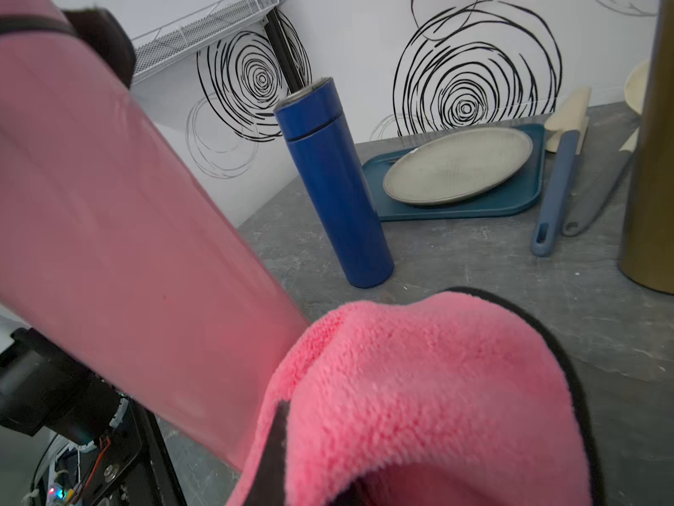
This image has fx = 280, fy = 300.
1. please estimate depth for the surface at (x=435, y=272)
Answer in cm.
Around 34.7 cm
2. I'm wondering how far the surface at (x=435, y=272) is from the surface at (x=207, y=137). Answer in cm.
Around 62.7 cm
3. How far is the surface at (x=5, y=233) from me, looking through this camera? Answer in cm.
Around 6.1 cm
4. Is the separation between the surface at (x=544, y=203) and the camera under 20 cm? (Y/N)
N
